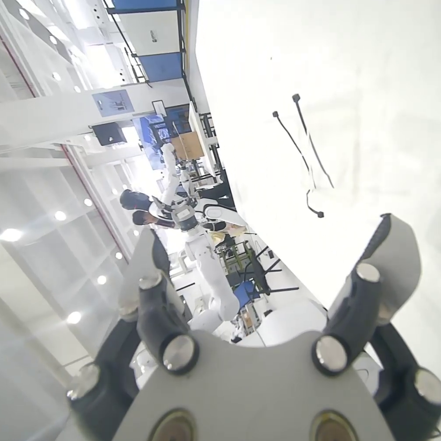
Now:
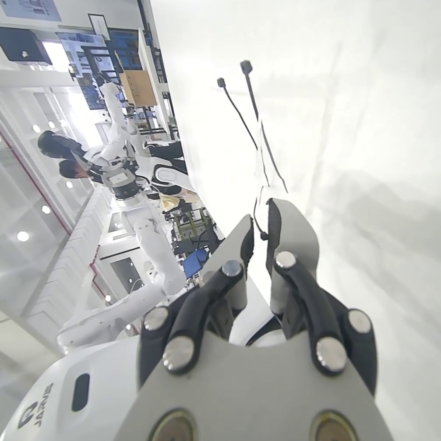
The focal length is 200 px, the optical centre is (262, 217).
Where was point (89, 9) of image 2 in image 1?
[153, 98]
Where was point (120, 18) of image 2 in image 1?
[173, 99]
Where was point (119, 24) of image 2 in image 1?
[173, 103]
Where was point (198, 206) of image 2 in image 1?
[241, 240]
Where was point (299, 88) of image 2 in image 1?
[334, 103]
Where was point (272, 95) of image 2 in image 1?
[312, 114]
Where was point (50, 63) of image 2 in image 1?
[125, 141]
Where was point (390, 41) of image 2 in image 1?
[395, 55]
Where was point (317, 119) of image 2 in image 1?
[351, 120]
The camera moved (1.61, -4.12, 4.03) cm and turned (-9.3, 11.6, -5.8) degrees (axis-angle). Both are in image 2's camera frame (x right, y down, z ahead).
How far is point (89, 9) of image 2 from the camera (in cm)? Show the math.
Match in image 1: (153, 98)
Lens distortion: too large to triangulate
Depth ≈ 318.9 cm
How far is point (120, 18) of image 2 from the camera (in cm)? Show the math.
Match in image 1: (173, 99)
Lens distortion: too large to triangulate
Depth ≈ 338.3 cm
